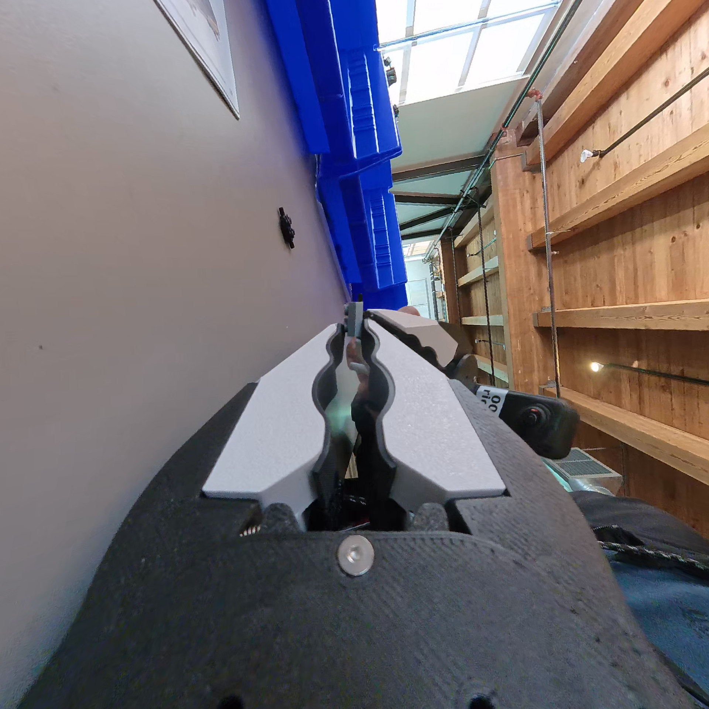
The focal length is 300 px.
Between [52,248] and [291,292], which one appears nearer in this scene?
[52,248]

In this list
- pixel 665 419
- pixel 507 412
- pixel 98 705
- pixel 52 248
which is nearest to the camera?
pixel 98 705

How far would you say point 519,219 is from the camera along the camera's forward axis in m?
4.729

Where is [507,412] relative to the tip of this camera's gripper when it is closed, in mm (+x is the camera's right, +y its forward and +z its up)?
(128, 97, -65)

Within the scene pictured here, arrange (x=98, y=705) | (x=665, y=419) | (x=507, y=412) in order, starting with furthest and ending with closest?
(x=665, y=419) > (x=507, y=412) > (x=98, y=705)

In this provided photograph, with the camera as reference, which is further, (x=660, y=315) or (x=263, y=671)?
(x=660, y=315)

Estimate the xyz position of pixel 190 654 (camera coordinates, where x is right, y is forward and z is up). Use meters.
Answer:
(-0.022, 0.040, -0.041)

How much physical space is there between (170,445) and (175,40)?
152 mm

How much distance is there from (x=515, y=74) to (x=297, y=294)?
499.3cm

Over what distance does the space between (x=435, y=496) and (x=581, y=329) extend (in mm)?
5106

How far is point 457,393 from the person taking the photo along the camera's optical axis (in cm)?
8.9

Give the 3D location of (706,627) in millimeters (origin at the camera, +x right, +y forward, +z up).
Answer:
(225, 190, -175)

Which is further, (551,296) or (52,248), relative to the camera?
(551,296)

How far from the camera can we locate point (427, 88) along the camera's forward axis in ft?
11.765

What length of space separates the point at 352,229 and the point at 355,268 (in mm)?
82

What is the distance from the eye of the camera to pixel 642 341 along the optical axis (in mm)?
3149

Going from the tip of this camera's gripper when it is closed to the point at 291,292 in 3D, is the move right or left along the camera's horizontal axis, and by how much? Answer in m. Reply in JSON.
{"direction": "left", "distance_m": 0.046}

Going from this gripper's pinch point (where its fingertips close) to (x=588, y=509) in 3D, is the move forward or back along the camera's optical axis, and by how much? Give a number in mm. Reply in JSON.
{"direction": "forward", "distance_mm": 150}

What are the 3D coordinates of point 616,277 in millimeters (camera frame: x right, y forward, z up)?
(2981, 3389, 873)

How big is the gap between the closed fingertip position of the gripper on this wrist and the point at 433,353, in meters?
0.092

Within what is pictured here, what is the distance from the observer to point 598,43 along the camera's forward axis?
9.853 feet

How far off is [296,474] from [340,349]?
6.7cm

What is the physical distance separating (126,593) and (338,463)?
24.3cm

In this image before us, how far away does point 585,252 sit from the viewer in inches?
151.56

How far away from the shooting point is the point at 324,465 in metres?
0.071

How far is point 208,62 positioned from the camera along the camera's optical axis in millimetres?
135

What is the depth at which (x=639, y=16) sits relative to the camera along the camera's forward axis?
243.9cm
